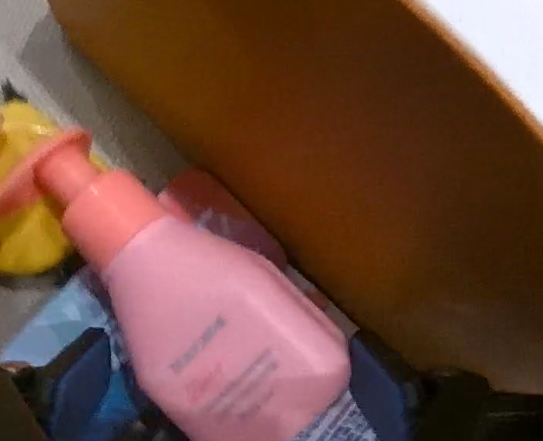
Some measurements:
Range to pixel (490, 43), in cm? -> Maybe 25.3 cm.
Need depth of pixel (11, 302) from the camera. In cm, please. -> It's roughly 19.5 cm from the lens.
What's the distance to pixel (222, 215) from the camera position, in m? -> 0.201 m, roughly.
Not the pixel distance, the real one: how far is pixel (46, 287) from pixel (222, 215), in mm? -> It's about 66 mm.
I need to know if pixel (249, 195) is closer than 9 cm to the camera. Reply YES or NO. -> NO
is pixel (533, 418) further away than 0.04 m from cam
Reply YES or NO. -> YES
